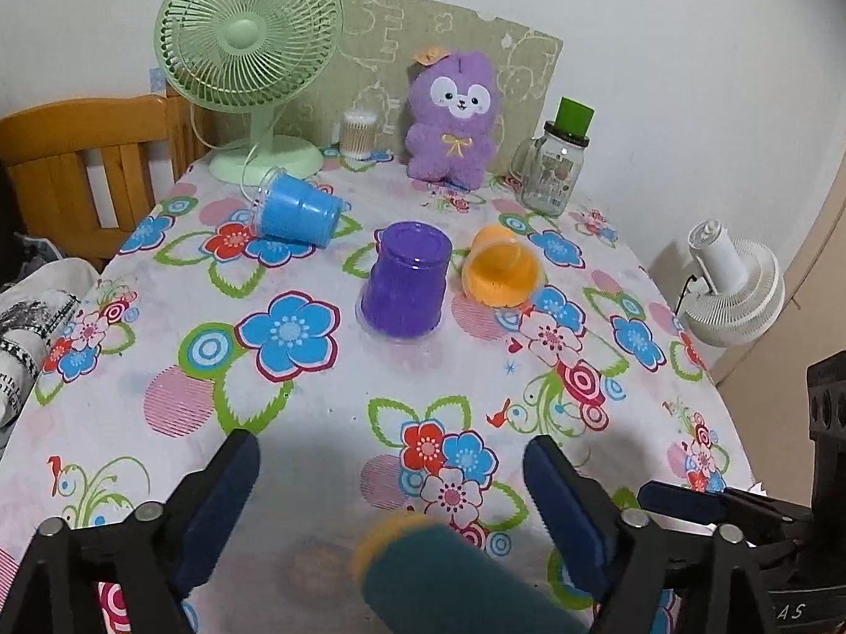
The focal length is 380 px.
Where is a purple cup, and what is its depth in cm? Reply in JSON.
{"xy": [407, 286], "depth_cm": 27.8}
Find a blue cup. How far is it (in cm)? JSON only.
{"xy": [298, 208], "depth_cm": 35.3}
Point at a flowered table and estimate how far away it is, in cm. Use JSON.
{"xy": [323, 395], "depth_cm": 27.0}
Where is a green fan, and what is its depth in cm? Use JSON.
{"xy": [248, 53], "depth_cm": 31.1}
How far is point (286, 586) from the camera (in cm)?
17.4
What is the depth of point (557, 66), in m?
0.49
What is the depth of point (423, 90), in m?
0.48
